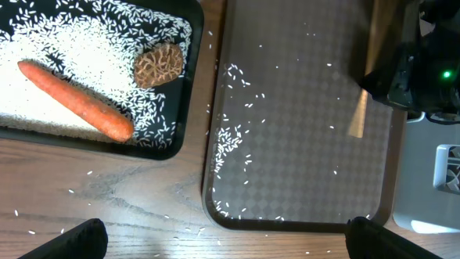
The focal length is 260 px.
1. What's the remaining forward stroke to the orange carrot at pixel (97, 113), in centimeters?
18.7 cm.
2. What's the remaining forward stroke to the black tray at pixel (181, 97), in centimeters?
23.9 cm.
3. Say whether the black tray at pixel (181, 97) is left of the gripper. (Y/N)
Y.
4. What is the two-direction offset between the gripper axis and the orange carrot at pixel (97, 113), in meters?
0.140 m to the left; 0.022 m down.
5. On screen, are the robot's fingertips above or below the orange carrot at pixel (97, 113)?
Below.
